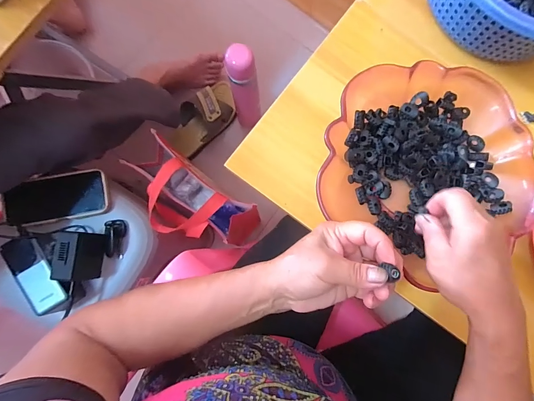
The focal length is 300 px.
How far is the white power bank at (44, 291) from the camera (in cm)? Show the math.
Endpoints: (28, 267), (54, 310)
True size ≈ 8.1 cm
Size in pixels = sqrt((54 - 28)^2 + (310 - 267)^2) = 50 px
Distance = focal length * true size / size in pixels = 300 * 8.1 / 50 = 48.6 cm
